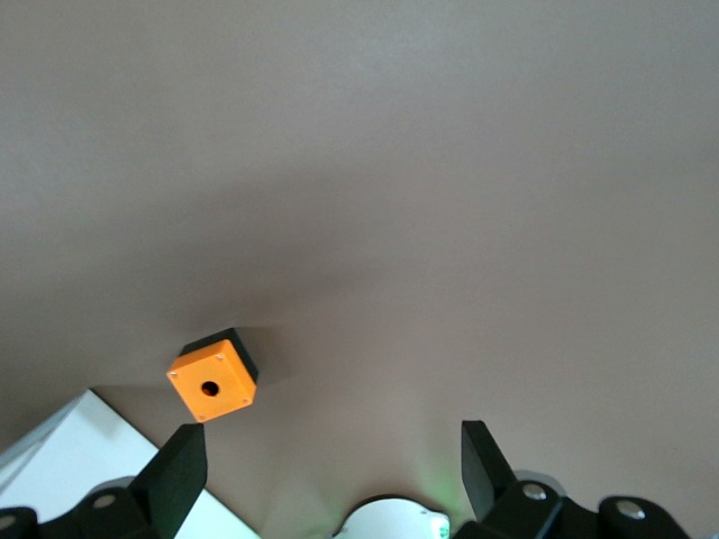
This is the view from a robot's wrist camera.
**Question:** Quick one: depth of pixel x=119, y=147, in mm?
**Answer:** 462 millimetres or so.

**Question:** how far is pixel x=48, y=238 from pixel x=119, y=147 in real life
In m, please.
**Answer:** About 0.139 metres, straight-line.

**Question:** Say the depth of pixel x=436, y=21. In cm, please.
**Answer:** Roughly 44.0 centimetres.

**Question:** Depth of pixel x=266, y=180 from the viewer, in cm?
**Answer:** Roughly 48.5 centimetres.

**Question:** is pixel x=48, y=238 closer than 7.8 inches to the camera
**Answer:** No.

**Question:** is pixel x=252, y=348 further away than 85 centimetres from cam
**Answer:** No.

